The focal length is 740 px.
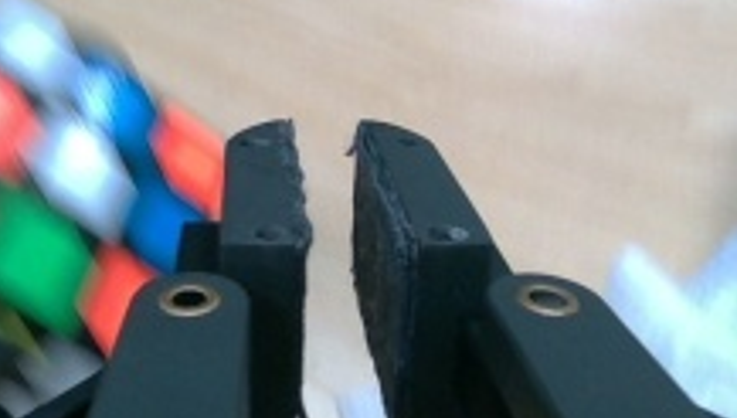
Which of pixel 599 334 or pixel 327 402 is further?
pixel 327 402

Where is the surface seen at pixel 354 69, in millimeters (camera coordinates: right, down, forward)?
(-7, -62, 327)

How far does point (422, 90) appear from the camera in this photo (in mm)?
311

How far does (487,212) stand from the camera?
0.260 metres

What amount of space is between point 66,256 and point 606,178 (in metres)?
0.198

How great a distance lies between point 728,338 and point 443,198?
0.138 meters

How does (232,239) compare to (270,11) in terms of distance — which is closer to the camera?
(232,239)

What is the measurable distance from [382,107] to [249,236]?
0.777 feet

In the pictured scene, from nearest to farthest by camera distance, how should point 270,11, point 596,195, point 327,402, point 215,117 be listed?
point 327,402 < point 596,195 < point 215,117 < point 270,11

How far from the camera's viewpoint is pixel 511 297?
2.87 inches

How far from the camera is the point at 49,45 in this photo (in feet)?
0.421

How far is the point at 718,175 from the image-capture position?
0.263 metres

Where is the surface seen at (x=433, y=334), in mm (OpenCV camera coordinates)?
(6, 13, 78)

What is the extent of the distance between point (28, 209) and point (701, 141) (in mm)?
235

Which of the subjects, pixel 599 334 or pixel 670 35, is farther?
pixel 670 35

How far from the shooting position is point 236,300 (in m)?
0.067

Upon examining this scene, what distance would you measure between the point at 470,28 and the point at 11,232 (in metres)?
0.264

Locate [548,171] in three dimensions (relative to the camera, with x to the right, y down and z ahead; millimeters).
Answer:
(62, -14, 272)

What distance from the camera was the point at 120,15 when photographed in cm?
38.6

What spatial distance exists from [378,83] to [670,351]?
0.543ft

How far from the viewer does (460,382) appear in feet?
0.261

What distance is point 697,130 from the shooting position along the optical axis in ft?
0.918

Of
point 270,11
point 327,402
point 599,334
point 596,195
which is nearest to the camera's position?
point 599,334
